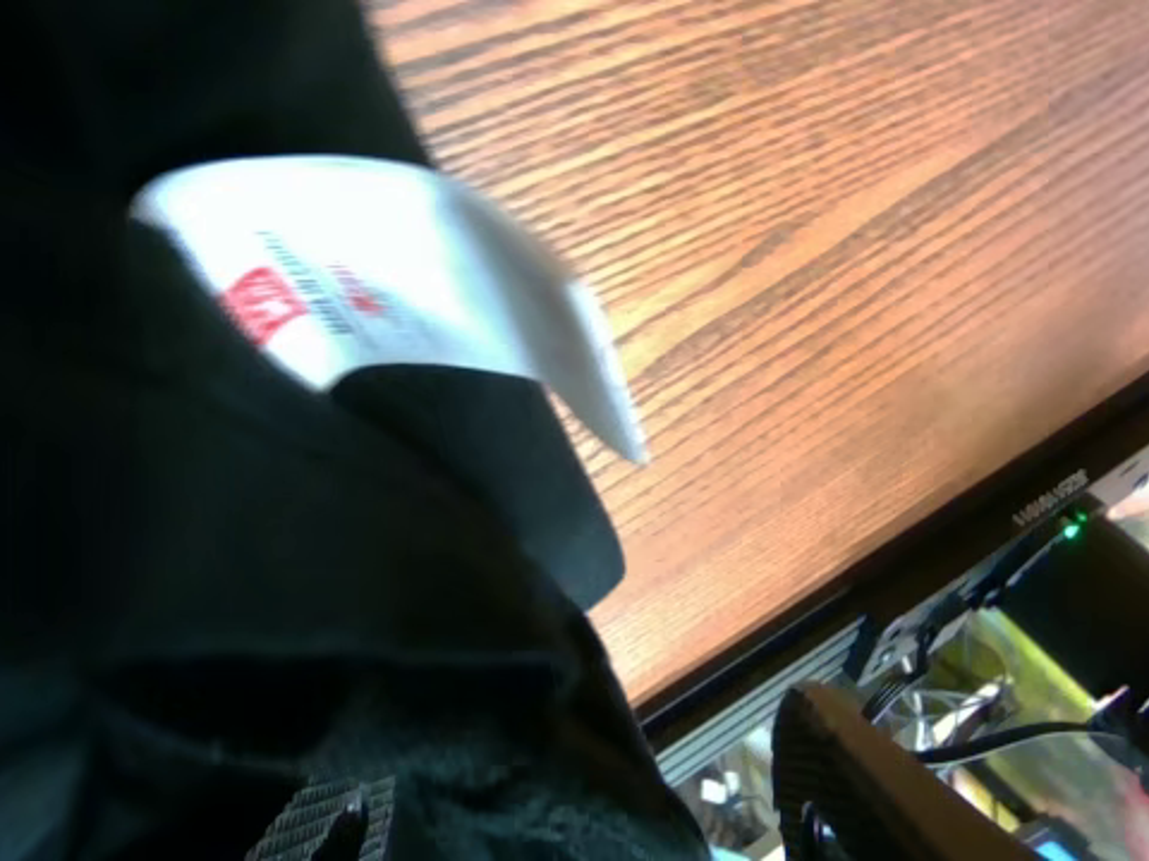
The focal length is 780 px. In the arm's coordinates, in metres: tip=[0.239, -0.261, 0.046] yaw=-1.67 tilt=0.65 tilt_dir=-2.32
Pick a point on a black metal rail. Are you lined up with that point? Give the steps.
Black metal rail: at (949, 556)
Where the gripper would land, going straight down: (421, 442)
Gap right in the picture ≈ 0.202 m
Gap up in the picture ≈ -0.179 m
Picture right, in the arm's axes = (cos(yaw), sin(yaw)) = (cos(-1.67), sin(-1.67)) = (-0.099, -0.995)
Picture up, in the arm's axes = (-sin(yaw), cos(yaw)) = (0.995, -0.099)
Move = gap right * picture right + gap up * picture up = 0.202 * (-0.099, -0.995) + (-0.179) * (0.995, -0.099) = (-0.198, -0.183) m
Target = tip + move = (0.239, -0.261) + (-0.198, -0.183) = (0.041, -0.444) m
Length of the move = sqrt((-0.198)^2 + (-0.183)^2) = 0.270 m
Lined up (within 0.02 m)? 0.270 >= 0.02, so no
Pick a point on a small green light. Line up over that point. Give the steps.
Small green light: at (1071, 532)
Where the gripper would land, going straight down: (421, 442)
Gap right in the picture ≈ 0.254 m
Gap up in the picture ≈ -0.176 m
Picture right, in the arm's axes = (cos(yaw), sin(yaw)) = (cos(-1.67), sin(-1.67)) = (-0.099, -0.995)
Picture up, in the arm's axes = (-sin(yaw), cos(yaw)) = (0.995, -0.099)
Move = gap right * picture right + gap up * picture up = 0.254 * (-0.099, -0.995) + (-0.176) * (0.995, -0.099) = (-0.200, -0.235) m
Target = tip + move = (0.239, -0.261) + (-0.200, -0.235) = (0.039, -0.496) m
Length of the move = sqrt((-0.200)^2 + (-0.235)^2) = 0.309 m
Lined up before the move (within 0.02 m)? 0.309 >= 0.02, so no
